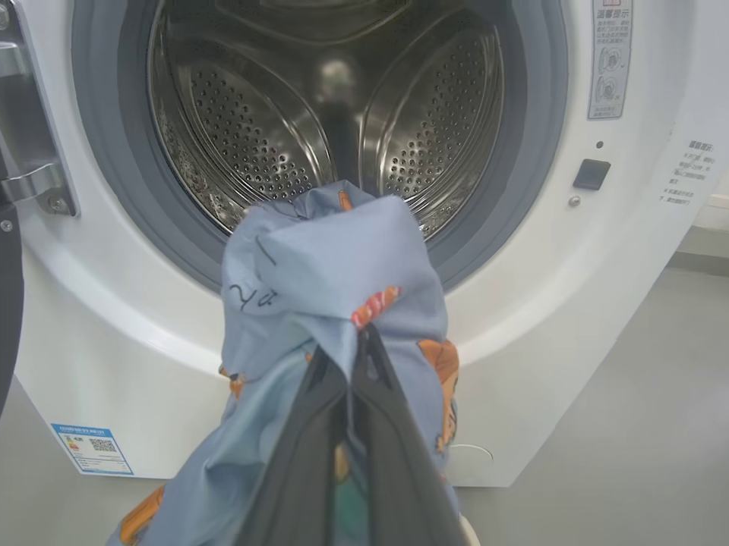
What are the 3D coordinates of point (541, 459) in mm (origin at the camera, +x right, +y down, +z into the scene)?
(271, 287, 571)

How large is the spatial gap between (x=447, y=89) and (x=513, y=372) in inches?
16.19

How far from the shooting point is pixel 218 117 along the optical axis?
561 millimetres

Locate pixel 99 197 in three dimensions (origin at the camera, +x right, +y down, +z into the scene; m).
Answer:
(-0.193, -0.055, 0.262)

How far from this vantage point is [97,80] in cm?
21.8

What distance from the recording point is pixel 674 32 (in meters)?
0.211

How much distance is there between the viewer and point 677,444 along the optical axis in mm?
651

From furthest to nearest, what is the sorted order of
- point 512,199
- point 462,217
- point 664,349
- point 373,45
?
point 664,349, point 373,45, point 462,217, point 512,199

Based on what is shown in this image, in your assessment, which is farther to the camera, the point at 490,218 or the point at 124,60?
the point at 490,218

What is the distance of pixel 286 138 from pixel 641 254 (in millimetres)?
489

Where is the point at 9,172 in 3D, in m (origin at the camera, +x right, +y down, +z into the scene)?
(-0.224, -0.063, 0.219)

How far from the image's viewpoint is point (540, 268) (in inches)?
12.48

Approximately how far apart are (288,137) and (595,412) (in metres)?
0.723

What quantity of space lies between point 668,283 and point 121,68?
1.380 m

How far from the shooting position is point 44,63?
21.1cm

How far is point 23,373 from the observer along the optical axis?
1.096 feet

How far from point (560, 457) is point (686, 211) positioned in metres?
0.463

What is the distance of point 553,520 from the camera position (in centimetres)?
49.8

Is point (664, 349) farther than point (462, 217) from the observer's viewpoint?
Yes

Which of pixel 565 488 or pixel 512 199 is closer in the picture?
pixel 512 199

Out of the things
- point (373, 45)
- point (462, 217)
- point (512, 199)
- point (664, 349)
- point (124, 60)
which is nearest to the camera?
point (124, 60)

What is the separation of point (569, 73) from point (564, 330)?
0.210 meters

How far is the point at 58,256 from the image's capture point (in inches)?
10.99
